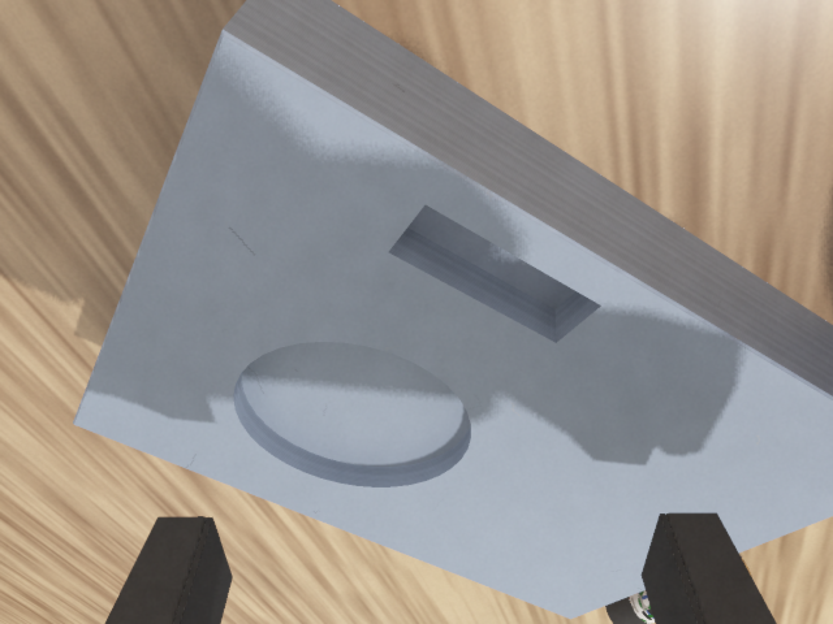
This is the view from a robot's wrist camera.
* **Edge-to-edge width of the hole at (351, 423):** 2.1 inches
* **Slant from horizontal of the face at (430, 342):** 0 degrees
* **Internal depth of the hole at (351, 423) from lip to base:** 0.2 inches
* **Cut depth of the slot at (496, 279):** 0.3 inches
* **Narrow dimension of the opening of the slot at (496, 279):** 0.5 inches
